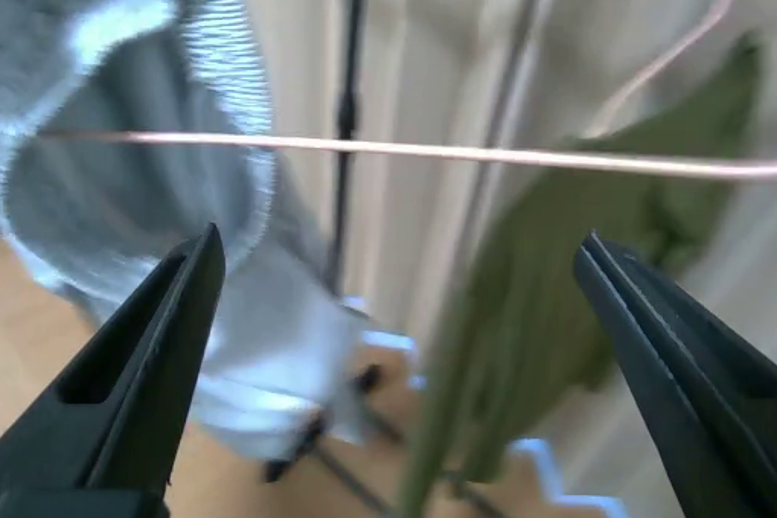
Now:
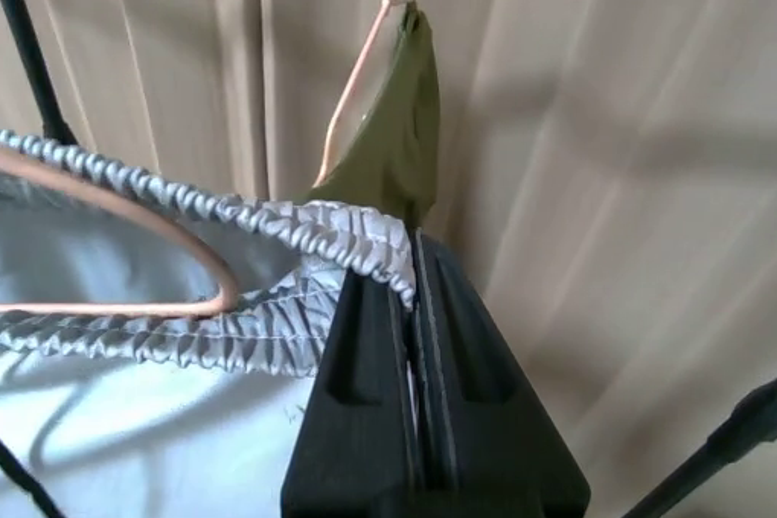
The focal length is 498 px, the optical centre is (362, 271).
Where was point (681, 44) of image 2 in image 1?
out of view
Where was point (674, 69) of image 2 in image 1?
out of view
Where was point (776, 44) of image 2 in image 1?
out of view
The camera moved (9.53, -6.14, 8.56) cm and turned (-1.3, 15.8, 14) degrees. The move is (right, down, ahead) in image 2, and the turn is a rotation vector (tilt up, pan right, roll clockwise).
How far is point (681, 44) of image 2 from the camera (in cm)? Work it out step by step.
In image 1: out of view, so can't triangulate
Depth by eye ≈ 45.5 cm
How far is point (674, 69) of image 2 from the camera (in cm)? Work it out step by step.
In image 1: out of view, so can't triangulate
Depth by eye ≈ 47.1 cm
